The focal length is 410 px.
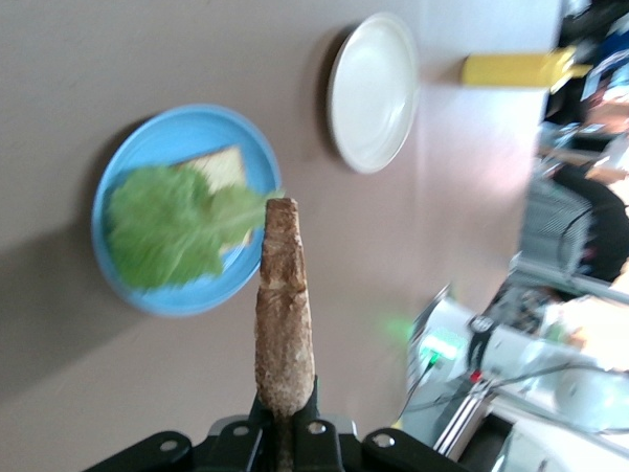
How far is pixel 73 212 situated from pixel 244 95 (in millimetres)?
203

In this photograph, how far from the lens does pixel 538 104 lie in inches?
49.76

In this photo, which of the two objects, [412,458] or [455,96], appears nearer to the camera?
[412,458]

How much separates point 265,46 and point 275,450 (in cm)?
41.0

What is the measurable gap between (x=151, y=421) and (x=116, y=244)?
0.218 meters

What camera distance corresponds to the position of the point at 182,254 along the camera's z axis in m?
0.365

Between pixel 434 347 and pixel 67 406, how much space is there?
0.781 meters

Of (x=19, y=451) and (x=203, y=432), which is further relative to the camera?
(x=203, y=432)

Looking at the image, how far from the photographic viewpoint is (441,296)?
102.6cm

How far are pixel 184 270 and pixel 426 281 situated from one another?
67.2cm

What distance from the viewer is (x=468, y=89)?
837mm

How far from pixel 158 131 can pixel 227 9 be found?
0.458 ft

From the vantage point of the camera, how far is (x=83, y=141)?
32.2 centimetres

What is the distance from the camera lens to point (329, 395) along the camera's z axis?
718 millimetres

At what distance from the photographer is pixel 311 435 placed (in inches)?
4.43

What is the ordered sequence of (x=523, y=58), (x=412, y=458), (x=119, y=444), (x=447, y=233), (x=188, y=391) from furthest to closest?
(x=447, y=233) > (x=523, y=58) > (x=188, y=391) > (x=119, y=444) > (x=412, y=458)

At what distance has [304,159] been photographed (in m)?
0.520

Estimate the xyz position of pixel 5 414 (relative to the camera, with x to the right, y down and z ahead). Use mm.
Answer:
(-252, 146, 325)

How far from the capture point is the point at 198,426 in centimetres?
49.2

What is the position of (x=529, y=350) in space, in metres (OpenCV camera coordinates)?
(0.454, 0.241, 0.846)

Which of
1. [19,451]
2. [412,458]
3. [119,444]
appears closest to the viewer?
[412,458]

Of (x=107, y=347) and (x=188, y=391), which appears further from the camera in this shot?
(x=188, y=391)

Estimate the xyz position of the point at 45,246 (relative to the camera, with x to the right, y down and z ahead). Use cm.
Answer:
(-21.4, 0.8, 32.0)
